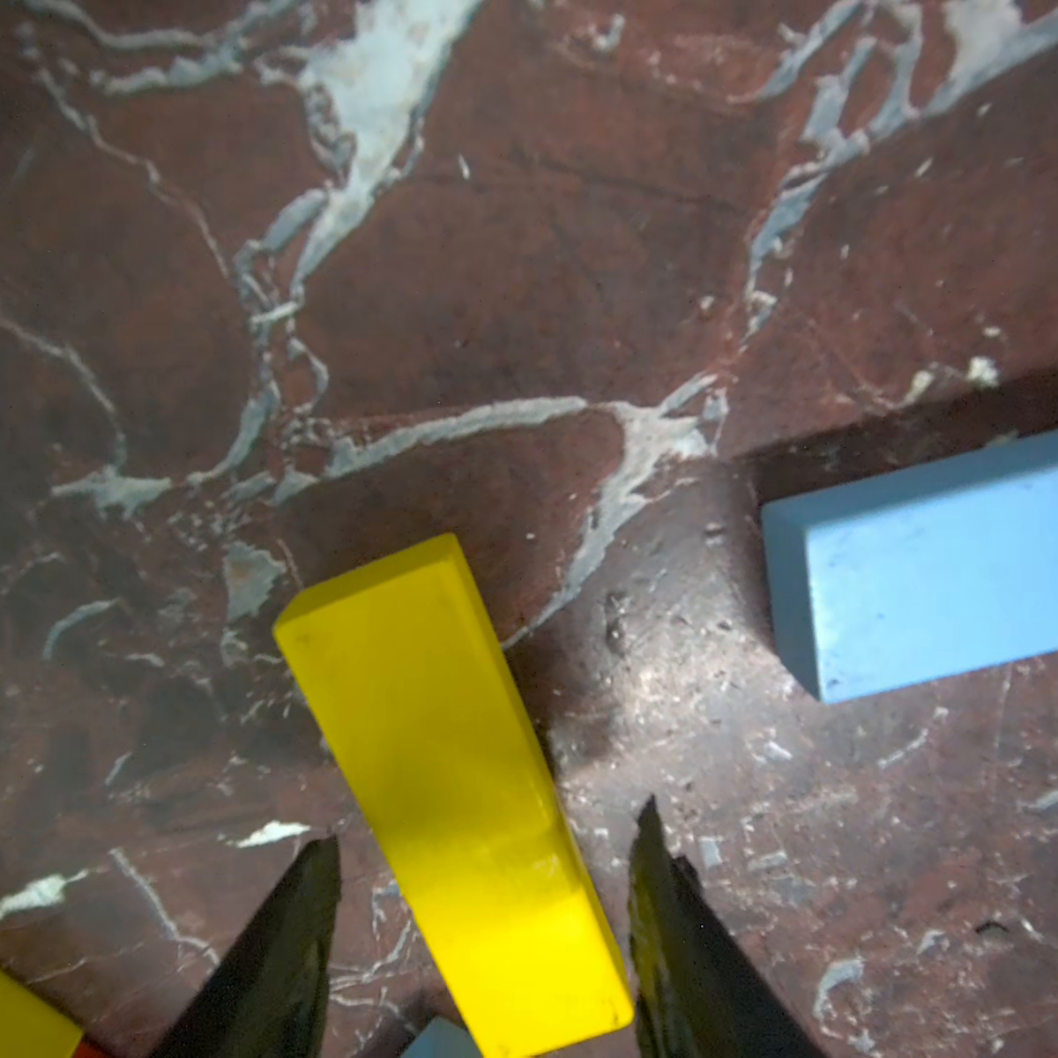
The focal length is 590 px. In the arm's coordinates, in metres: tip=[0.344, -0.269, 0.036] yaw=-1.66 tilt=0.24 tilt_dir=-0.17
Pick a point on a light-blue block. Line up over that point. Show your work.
Light-blue block: at (1054, 541)
Where the gripper would land: (481, 841)
Error right in the image ≈ 0.084 m
Error up in the image ≈ 0.049 m
Image right, in the arm's axes = (cos(yaw), sin(yaw)) = (cos(-1.66), sin(-1.66)) = (-0.089, -0.996)
Image up, in the arm's axes = (-sin(yaw), cos(yaw)) = (0.996, -0.089)
Move = error right × image right + error up × image up = 0.084 × (-0.089, -0.996) + 0.049 × (0.996, -0.089) = (0.041, -0.088) m
Goal = tip + move = (0.344, -0.269) + (0.041, -0.088) = (0.385, -0.357) m
Distance to move = √(0.041² + (-0.088)²) = 0.097 m
Lined up to begin with (within 0.02 m)? 0.097 ≥ 0.02, so no
